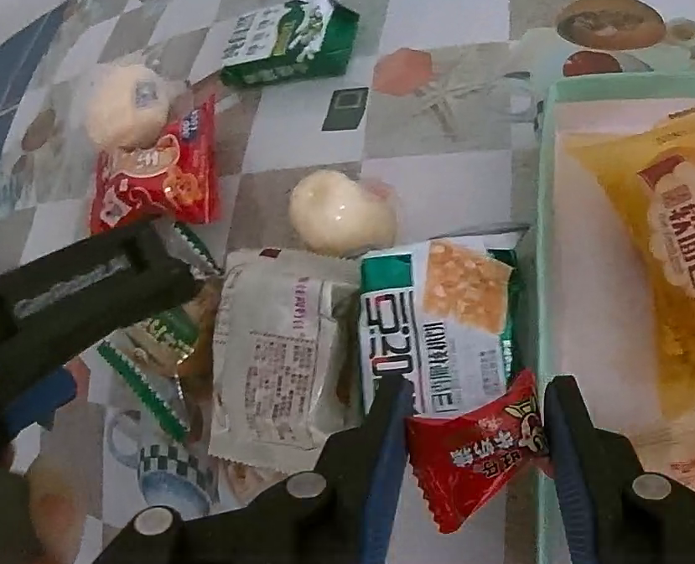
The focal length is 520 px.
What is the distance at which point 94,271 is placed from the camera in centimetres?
13.1

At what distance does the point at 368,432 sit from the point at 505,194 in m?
0.128

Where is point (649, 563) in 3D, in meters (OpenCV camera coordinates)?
(0.040, 0.042, 0.057)

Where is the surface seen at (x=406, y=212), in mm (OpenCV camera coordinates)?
(24, -28, 208)

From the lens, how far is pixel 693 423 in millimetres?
117

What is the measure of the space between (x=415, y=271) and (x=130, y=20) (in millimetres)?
362

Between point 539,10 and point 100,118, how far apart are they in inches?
9.71

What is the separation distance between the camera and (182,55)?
31.4 cm

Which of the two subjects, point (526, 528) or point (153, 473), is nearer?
point (526, 528)

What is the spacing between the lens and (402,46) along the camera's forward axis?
238mm

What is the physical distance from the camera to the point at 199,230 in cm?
25.2

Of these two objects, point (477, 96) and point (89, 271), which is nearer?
point (89, 271)

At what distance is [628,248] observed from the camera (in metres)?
0.164

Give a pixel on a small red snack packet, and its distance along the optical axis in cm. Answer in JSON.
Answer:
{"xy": [476, 451], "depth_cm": 10.8}

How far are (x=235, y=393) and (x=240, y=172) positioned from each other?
0.114 meters

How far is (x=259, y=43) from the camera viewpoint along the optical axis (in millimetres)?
244

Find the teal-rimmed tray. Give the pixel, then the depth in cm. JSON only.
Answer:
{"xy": [541, 199], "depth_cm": 15.5}

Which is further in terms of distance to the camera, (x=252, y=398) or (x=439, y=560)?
(x=252, y=398)

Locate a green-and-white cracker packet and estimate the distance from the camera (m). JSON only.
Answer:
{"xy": [438, 323], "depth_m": 0.161}

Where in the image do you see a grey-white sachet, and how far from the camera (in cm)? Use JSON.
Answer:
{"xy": [278, 358], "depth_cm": 18.7}

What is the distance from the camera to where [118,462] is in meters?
0.233
